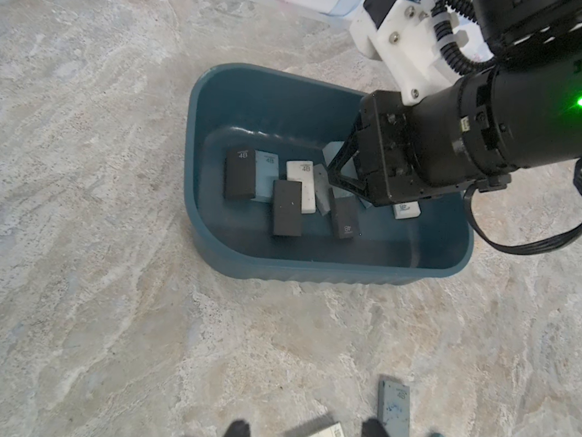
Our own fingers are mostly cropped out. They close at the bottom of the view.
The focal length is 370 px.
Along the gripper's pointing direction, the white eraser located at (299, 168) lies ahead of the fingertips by 26cm.
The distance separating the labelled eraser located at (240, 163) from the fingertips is 25cm.
